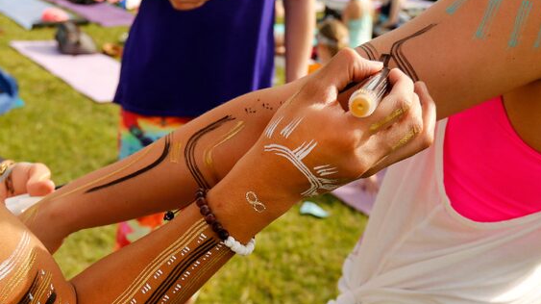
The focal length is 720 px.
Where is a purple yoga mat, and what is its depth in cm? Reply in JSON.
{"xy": [75, 68], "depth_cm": 445.7}
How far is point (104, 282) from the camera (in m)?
0.938
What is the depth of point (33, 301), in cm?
88.2
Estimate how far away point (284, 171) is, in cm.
88.1
